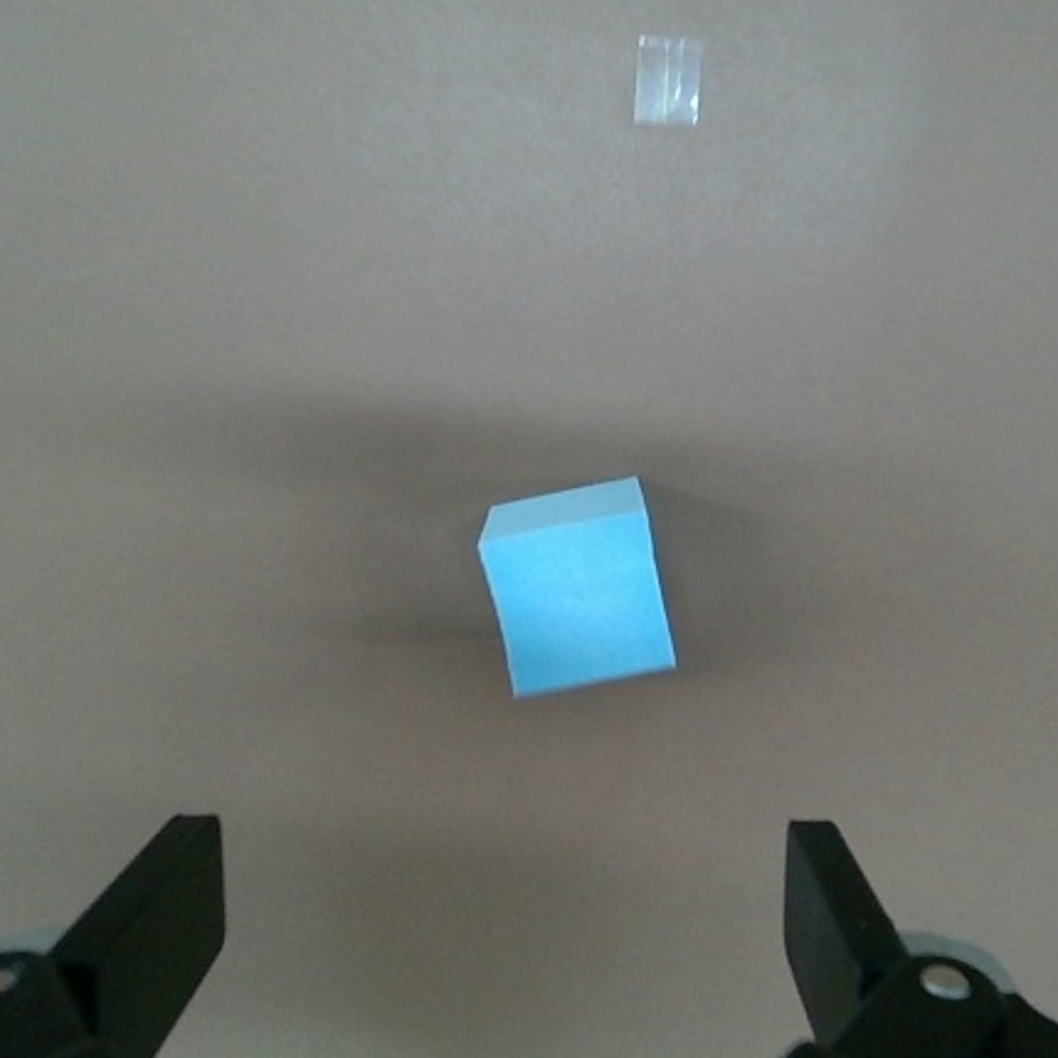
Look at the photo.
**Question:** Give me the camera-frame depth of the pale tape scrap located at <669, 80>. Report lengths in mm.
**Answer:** Approximately 358 mm.

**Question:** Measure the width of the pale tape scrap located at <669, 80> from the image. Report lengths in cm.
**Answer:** 2.5 cm wide.

